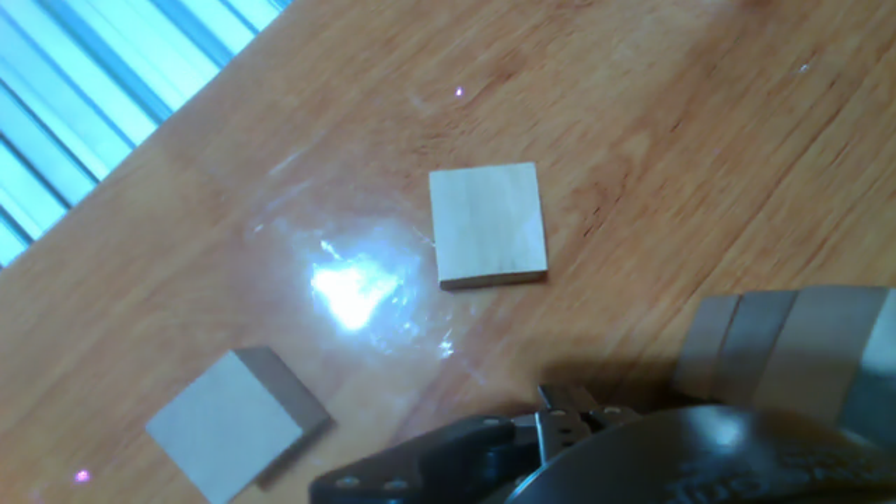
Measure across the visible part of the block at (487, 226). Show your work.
Real size ≈ 4.8 cm
Edges: (435, 231), (541, 221)
Size in pixels = √((541 - 435)² + (231 - 221)²) = 106 px
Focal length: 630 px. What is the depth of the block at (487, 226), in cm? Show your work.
Depth = focal length · real size / size in pixels = 630 · 4.8 / 106 = 28.5 cm
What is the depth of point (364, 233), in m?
0.331
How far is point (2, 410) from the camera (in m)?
0.318
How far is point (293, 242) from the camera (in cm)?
33.0
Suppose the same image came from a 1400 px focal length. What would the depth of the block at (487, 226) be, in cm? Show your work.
Depth = focal length · real size / size in pixels = 1400 · 4.8 / 106 = 63.4 cm
